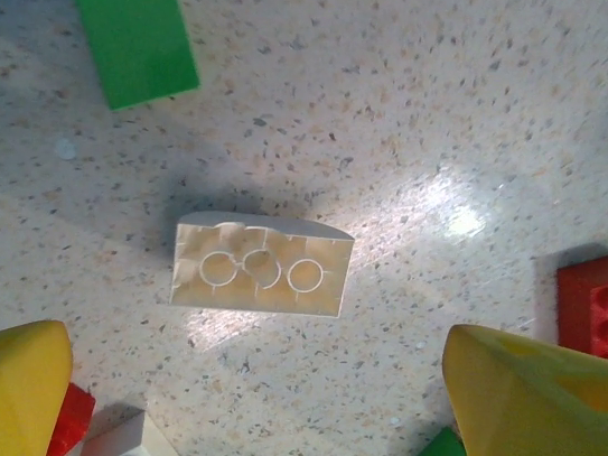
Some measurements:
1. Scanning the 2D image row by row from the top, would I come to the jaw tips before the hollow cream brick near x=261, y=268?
no
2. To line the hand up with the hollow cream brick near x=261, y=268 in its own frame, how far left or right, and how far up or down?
right by 0.2 centimetres, then down by 2.5 centimetres
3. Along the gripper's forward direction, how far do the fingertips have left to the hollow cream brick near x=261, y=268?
5.9 centimetres
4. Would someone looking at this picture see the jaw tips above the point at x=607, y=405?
yes
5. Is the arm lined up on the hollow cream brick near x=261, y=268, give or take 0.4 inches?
no
